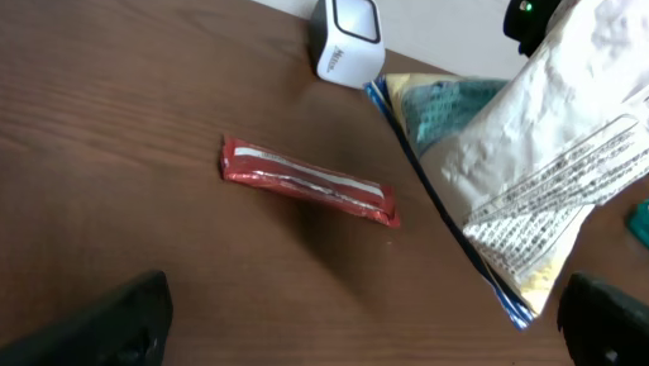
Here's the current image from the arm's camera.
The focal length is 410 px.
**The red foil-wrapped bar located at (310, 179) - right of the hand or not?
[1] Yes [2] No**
[2]

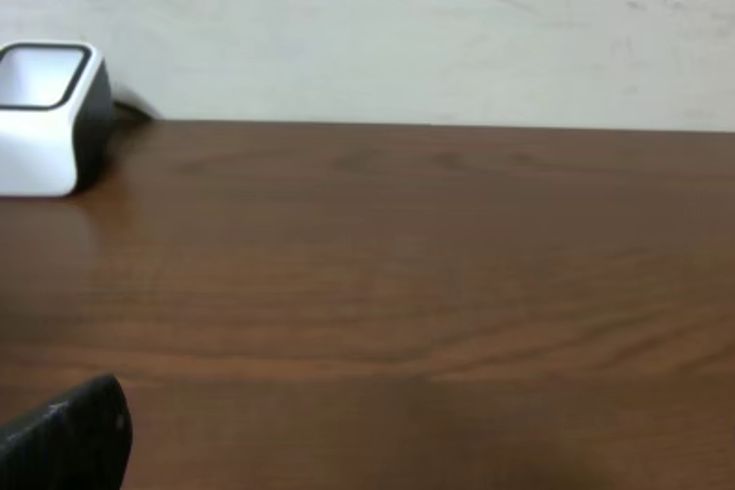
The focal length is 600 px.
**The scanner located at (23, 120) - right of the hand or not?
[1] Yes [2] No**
[2]

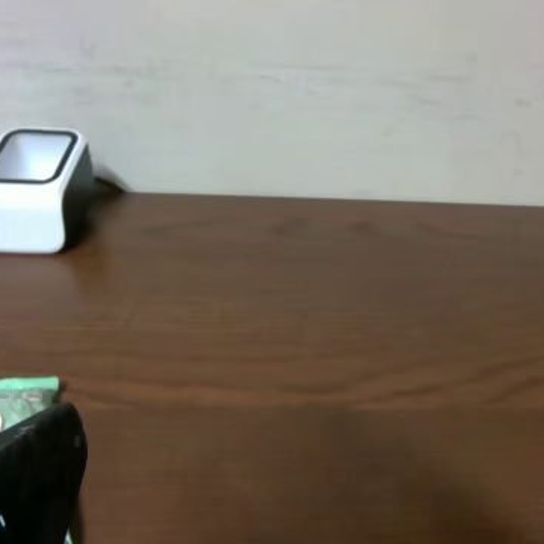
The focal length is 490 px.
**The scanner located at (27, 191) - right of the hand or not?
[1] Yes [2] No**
[2]

